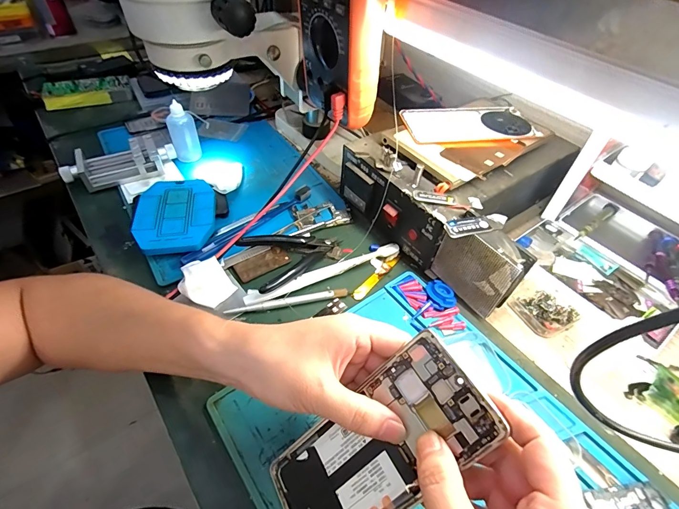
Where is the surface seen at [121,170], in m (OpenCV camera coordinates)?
(-0.296, -0.114, 0.485)

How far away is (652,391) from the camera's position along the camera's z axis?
0.328 metres

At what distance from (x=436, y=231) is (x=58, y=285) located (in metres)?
0.350

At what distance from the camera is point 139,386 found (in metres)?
1.029

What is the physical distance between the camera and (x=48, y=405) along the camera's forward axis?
3.169ft

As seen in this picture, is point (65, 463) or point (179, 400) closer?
point (179, 400)

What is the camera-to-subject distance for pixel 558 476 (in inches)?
6.65

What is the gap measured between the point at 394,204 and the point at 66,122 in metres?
0.569

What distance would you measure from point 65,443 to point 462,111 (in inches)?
48.05

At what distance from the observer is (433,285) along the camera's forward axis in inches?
15.39

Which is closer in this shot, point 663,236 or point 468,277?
point 468,277

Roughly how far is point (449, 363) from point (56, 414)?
1.173 metres

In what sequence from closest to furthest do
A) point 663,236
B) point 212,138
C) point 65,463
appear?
1. point 663,236
2. point 212,138
3. point 65,463

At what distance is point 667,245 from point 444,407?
43.4cm

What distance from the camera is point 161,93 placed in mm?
611

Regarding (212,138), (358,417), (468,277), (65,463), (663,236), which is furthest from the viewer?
(65,463)

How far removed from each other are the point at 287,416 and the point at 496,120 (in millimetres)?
416

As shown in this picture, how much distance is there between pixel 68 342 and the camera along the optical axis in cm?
28.7

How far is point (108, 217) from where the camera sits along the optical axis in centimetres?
44.6

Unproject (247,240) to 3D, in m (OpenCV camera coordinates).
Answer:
(-0.102, -0.016, 0.398)

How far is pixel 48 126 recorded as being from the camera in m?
0.563

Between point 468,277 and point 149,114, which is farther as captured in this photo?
point 149,114

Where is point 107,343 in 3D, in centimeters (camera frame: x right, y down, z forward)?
(-18.3, 7.1, 28.2)
